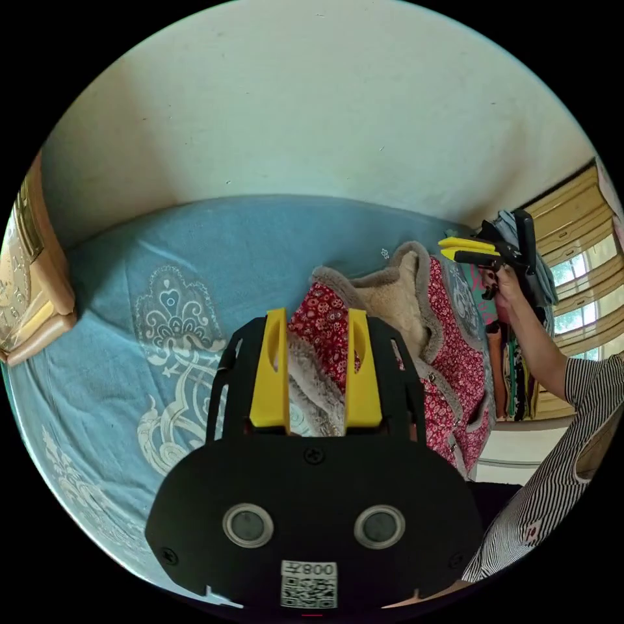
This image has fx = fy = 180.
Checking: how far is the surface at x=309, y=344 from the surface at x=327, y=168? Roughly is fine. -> 33 cm
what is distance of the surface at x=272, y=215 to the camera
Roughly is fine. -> 29 cm
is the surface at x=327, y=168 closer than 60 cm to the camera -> yes
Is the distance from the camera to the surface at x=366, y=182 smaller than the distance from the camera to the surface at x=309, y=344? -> no
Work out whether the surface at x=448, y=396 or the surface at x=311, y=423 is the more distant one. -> the surface at x=448, y=396
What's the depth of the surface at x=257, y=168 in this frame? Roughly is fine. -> 23 cm
